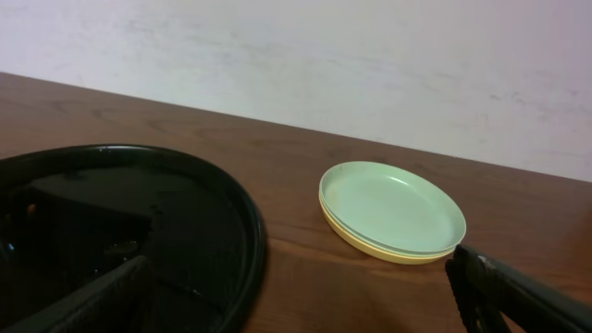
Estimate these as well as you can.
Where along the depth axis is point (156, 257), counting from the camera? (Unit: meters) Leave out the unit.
0.294
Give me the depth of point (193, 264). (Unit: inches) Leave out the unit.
11.5
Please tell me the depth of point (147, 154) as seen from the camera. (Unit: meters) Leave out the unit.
0.423
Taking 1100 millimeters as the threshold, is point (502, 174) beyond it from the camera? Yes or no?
No.
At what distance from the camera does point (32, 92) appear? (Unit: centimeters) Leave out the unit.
59.1
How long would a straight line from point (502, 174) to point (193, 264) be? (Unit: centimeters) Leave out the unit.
56.9
